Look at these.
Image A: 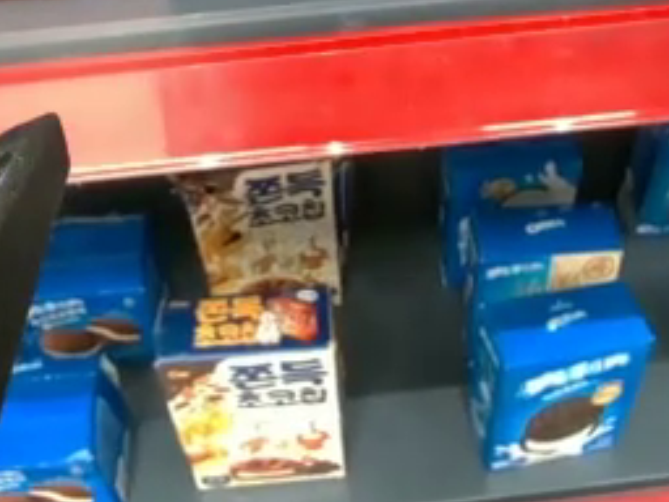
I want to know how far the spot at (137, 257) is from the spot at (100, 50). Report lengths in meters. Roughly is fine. 0.35 metres
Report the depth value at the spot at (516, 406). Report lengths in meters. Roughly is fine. 0.52 metres
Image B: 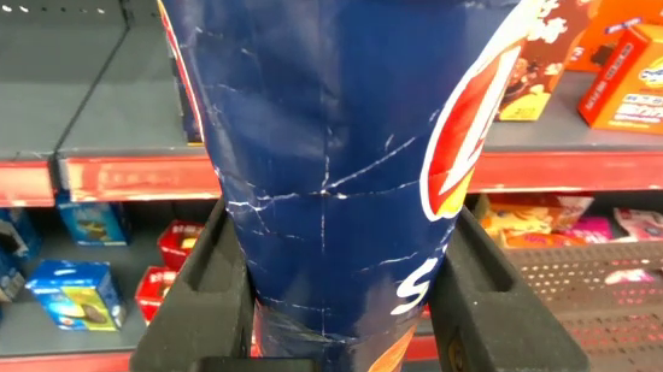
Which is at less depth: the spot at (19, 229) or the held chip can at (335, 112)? The held chip can at (335, 112)
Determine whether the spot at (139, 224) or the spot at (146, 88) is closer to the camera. The spot at (146, 88)
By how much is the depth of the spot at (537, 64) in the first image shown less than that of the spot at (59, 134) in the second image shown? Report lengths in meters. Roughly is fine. 0.09 metres
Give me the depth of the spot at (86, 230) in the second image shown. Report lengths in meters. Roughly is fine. 0.71 metres
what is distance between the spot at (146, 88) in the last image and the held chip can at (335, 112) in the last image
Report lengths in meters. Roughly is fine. 0.38 metres
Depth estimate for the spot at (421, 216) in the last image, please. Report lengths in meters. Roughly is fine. 0.07 metres
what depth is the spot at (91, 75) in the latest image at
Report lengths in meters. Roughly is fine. 0.38 metres
